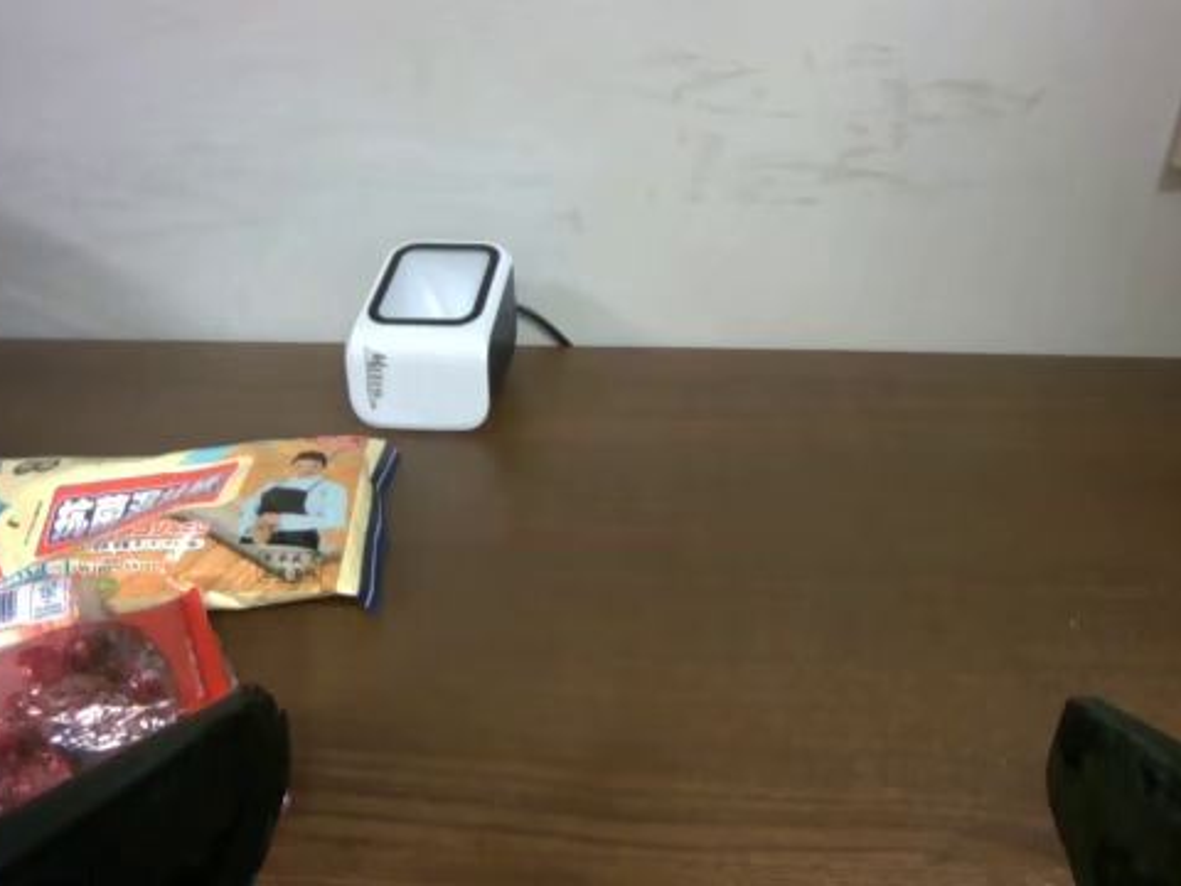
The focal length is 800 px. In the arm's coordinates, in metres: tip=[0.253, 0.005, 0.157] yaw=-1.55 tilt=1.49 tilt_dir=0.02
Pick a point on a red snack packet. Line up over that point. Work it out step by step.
Red snack packet: pixel (8, 722)
Where the gripper would land: below the picture
Offset right in the picture ≈ -0.210 m
Offset up in the picture ≈ 0.110 m
Picture right, in the arm's axes = (cos(yaw), sin(yaw)) = (cos(-1.55), sin(-1.55)) = (0.021, -1.000)
Picture up, in the arm's axes = (-sin(yaw), cos(yaw)) = (1.000, 0.021)
Move = offset right × picture right + offset up × picture up = -0.210 × (0.021, -1.000) + 0.110 × (1.000, 0.021) = (0.106, 0.212) m
Target = tip + move = (0.253, 0.005) + (0.106, 0.212) = (0.359, 0.217) m
Length of the move = √(0.106² + 0.212²) = 0.237 m
Lined up before the move (within 0.02 m)? 0.237 ≥ 0.02, so no
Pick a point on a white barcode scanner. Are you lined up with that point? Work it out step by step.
White barcode scanner: pixel (429, 353)
Where the gripper would land: below the picture
Offset right in the picture ≈ -0.144 m
Offset up in the picture ≈ 0.383 m
Picture right, in the arm's axes = (cos(yaw), sin(yaw)) = (cos(-1.55), sin(-1.55)) = (0.021, -1.000)
Picture up, in the arm's axes = (-sin(yaw), cos(yaw)) = (1.000, 0.021)
Move = offset right × picture right + offset up × picture up = -0.144 × (0.021, -1.000) + 0.383 × (1.000, 0.021) = (0.380, 0.152) m
Target = tip + move = (0.253, 0.005) + (0.380, 0.152) = (0.633, 0.157) m
Length of the move = √(0.380² + 0.152²) = 0.409 m
Lined up (within 0.02 m)? 0.409 ≥ 0.02, so no
